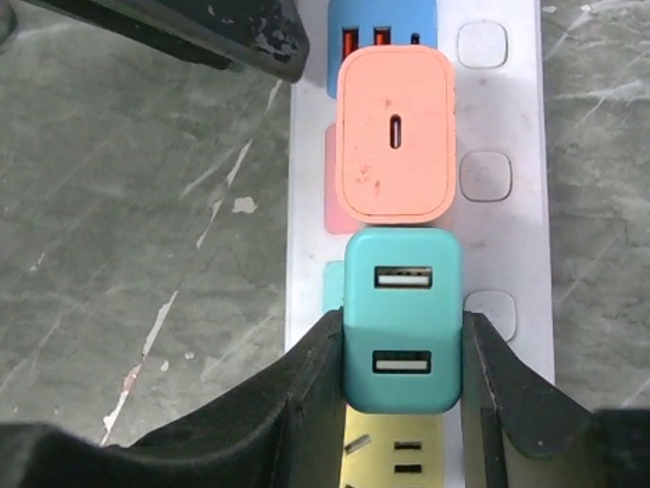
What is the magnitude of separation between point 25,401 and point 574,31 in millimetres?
231

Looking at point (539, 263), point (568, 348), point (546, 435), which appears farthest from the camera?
point (568, 348)

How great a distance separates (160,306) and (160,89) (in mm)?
78

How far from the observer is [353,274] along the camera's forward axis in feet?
0.432

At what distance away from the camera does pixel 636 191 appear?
0.636ft

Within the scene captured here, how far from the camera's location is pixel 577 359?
0.189 m

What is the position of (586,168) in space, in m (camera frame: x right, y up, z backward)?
(0.091, 0.026, -0.198)

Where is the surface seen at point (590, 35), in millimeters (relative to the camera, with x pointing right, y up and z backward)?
(96, 76, -205)

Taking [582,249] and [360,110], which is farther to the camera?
[582,249]

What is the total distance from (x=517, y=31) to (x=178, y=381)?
159mm

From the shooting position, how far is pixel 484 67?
18.0 centimetres

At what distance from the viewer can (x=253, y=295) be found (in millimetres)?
214

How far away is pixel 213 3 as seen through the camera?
0.155m

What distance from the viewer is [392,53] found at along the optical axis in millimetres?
140

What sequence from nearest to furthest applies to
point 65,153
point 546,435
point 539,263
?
point 546,435, point 539,263, point 65,153

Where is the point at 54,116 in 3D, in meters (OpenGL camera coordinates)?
(-0.096, 0.046, -0.238)

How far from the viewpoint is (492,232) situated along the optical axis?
0.174 meters

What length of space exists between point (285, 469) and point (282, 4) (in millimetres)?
127

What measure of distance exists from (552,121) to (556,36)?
32mm

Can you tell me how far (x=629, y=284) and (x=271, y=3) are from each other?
0.465 feet

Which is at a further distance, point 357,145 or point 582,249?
point 582,249

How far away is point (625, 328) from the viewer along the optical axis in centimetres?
18.8

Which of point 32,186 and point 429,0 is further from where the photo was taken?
point 32,186
